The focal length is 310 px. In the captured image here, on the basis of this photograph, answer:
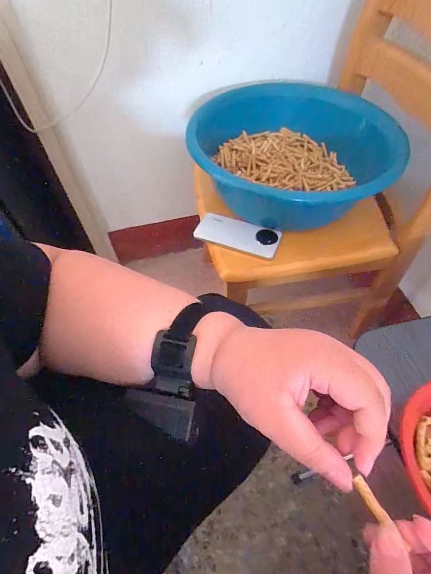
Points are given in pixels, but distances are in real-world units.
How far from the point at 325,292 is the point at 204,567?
64.3 centimetres

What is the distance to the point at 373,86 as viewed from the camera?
70.0cm

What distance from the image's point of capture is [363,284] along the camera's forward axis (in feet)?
2.338

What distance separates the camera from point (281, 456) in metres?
0.744

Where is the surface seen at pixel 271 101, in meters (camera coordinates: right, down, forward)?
(0.123, -0.405, 0.682)

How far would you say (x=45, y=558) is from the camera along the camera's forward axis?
0.481 ft

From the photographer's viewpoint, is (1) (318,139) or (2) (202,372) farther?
(1) (318,139)

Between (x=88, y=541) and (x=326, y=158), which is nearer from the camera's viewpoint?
(x=88, y=541)

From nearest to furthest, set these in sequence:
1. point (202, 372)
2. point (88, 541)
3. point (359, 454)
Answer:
point (88, 541), point (359, 454), point (202, 372)

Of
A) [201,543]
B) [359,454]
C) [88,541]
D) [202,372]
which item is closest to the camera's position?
[88,541]

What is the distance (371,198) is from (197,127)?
0.404 metres

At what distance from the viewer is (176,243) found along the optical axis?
1115mm

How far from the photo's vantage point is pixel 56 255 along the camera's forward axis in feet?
1.150

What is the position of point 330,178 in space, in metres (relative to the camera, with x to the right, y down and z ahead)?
(0.244, -0.230, 0.662)

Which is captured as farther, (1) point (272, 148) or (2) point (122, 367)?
(1) point (272, 148)

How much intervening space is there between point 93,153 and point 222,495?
0.850m

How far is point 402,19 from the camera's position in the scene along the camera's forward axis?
61.0 centimetres

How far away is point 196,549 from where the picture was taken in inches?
26.29

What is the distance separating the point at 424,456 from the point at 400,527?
0.485 feet

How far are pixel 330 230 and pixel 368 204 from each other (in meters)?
0.089

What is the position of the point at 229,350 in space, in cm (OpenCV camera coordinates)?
(1.2, 5.1, 24.9)

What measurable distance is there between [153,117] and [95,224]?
37.9 centimetres

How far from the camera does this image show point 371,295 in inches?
29.26
